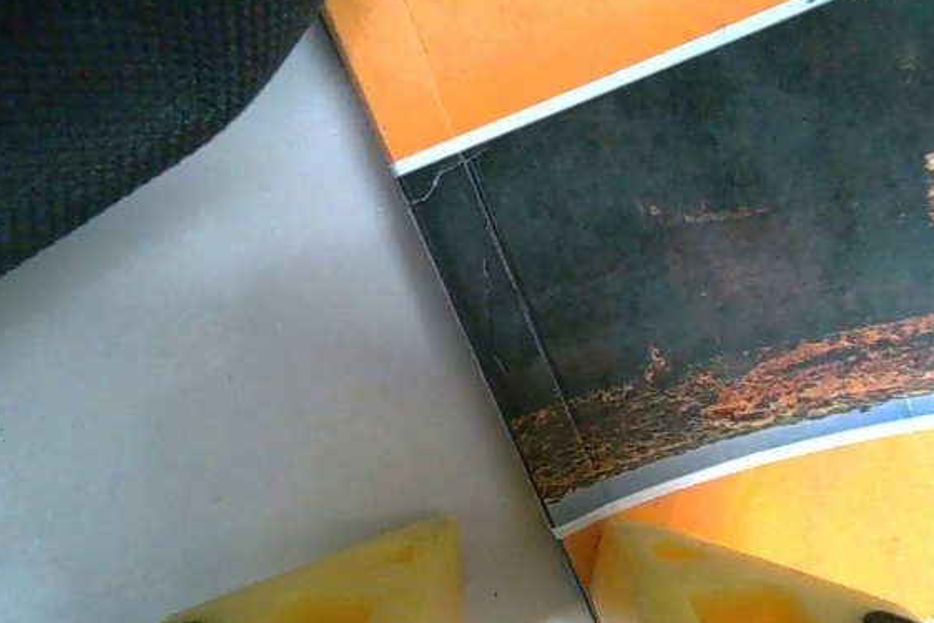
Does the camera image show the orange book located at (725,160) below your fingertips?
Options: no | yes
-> no
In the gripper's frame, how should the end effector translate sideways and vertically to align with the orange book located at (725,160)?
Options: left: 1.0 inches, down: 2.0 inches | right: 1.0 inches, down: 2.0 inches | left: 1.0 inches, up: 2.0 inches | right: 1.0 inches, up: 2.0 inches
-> right: 1.0 inches, up: 2.0 inches
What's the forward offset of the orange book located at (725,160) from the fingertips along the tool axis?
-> 0.7 inches
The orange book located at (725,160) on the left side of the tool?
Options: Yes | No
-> No
